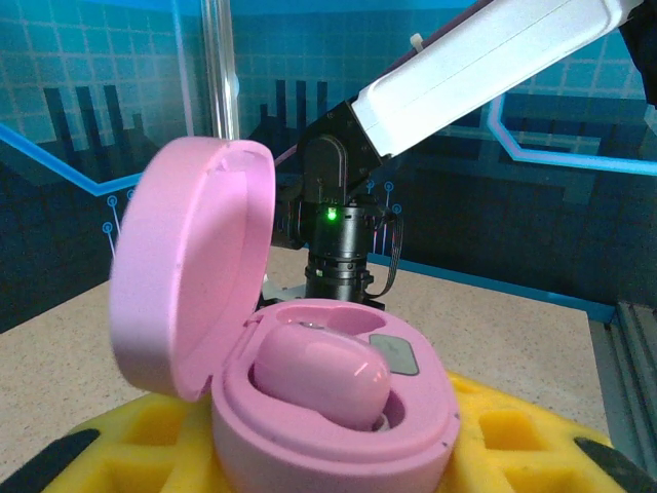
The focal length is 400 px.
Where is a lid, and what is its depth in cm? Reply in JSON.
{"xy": [175, 218], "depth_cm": 4.4}
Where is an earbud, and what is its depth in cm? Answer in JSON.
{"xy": [324, 370], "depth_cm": 5.5}
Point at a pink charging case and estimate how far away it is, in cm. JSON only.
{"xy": [160, 276], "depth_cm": 4.3}
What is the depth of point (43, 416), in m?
0.401
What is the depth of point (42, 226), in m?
0.547
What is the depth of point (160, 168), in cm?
4.8
